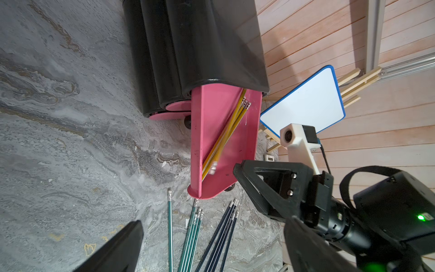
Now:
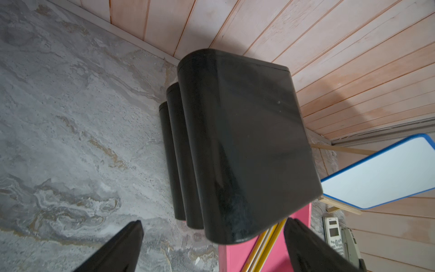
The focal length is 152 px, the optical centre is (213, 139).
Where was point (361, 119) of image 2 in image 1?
[295, 79]
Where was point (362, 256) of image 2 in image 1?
hidden
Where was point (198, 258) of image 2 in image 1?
[165, 162]
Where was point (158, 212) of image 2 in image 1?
[123, 111]
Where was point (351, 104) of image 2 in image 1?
[290, 62]
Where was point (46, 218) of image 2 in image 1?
out of view
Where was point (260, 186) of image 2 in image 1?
[230, 51]
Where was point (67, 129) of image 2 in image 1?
out of view
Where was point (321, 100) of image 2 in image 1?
[270, 55]
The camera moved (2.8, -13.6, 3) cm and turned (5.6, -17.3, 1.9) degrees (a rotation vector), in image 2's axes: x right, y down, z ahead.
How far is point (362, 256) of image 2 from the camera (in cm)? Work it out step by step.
Match in image 1: hidden, so can't triangulate
Estimated depth ≈ 55.6 cm
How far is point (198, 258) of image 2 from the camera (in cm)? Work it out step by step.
Match in image 1: (165, 162)
Lens distortion: small, but non-square pixels can throw off triangulation
Estimated depth ≈ 29.0 cm
